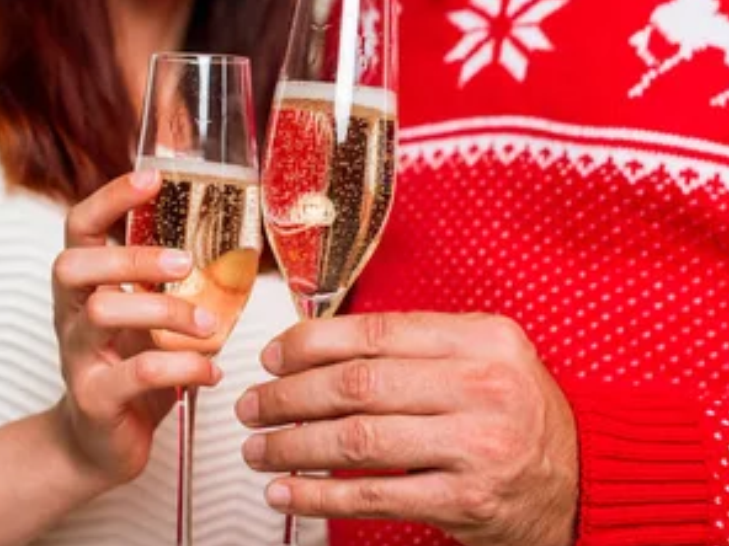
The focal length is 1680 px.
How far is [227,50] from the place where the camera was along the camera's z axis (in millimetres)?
1836

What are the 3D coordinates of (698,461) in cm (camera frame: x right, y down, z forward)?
(24, 13, 119)

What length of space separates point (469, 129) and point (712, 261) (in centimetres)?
27

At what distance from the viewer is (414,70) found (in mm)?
1636

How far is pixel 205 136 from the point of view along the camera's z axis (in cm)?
116

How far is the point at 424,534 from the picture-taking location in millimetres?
1493

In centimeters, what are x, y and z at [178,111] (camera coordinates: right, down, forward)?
(-13, -11, 116)

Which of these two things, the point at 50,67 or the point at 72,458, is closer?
the point at 72,458

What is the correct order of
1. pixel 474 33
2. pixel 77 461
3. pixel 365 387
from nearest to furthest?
pixel 365 387 < pixel 77 461 < pixel 474 33

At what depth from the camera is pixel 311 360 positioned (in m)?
1.08

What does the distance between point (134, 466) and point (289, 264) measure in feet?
0.85

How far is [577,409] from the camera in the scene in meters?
1.17

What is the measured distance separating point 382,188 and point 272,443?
0.62ft

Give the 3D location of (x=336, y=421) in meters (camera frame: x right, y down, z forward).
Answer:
(-0.02, 0.10, 1.07)

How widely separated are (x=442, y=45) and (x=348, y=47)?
18.9 inches

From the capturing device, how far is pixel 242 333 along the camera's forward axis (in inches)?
64.0

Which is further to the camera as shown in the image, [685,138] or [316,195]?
[685,138]

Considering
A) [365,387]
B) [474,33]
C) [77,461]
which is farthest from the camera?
[474,33]

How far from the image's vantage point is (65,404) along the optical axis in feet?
4.32

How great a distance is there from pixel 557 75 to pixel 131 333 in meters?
0.49

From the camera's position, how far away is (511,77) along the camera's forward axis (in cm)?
154

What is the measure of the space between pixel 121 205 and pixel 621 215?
19.1 inches
